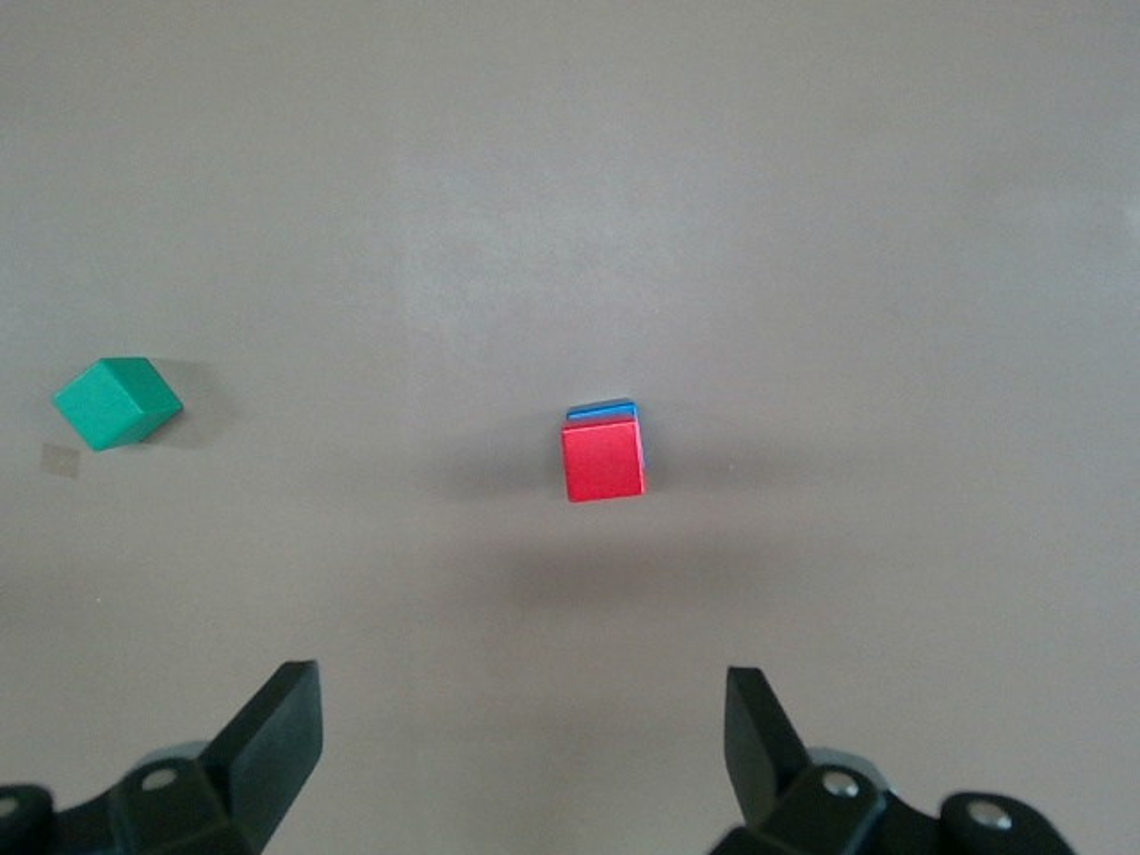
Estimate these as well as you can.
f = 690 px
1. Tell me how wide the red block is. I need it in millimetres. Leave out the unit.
50
